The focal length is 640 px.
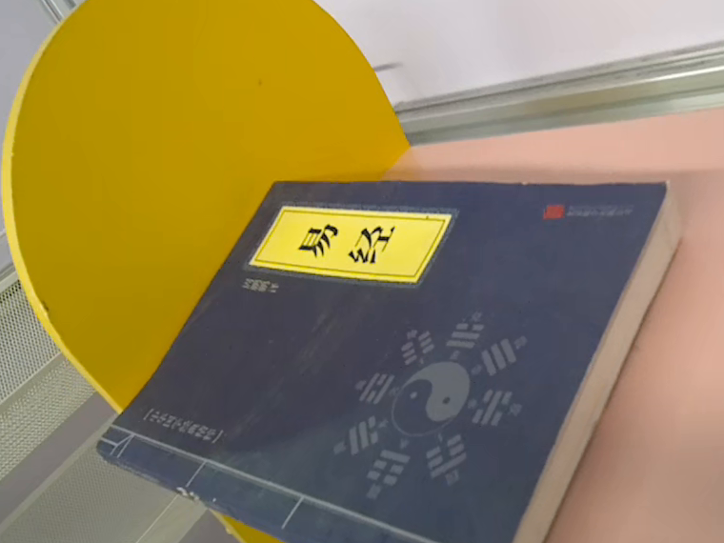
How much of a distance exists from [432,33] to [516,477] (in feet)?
1.128

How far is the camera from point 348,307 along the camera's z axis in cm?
22.6

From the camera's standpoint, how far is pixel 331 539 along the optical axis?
17.0cm

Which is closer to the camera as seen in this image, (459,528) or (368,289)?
(459,528)

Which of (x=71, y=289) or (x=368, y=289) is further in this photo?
(x=71, y=289)

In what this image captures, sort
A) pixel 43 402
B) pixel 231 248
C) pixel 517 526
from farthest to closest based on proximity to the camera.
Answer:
pixel 43 402, pixel 231 248, pixel 517 526

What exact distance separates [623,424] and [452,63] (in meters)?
0.328

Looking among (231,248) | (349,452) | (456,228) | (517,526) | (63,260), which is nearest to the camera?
(517,526)

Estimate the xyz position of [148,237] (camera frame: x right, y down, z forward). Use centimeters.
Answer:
(-8.4, -1.2, 27.8)

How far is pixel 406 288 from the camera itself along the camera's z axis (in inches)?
8.46

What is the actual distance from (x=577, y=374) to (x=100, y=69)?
210mm

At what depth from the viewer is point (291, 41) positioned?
314 mm

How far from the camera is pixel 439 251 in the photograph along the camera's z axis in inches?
8.46

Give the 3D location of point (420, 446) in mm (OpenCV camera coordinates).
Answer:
(17, 44, 172)

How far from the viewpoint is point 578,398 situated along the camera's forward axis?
6.06 inches

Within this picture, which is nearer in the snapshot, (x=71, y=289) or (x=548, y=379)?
(x=548, y=379)

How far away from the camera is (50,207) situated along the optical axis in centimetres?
25.6

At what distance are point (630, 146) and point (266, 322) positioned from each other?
6.29 inches

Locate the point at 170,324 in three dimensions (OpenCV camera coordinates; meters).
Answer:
(-0.077, 0.021, 0.284)

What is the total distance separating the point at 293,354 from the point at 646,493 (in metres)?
0.127

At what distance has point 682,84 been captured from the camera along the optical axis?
32.1 cm

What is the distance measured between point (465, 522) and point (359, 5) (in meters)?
0.387

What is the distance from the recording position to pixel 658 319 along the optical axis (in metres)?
0.174
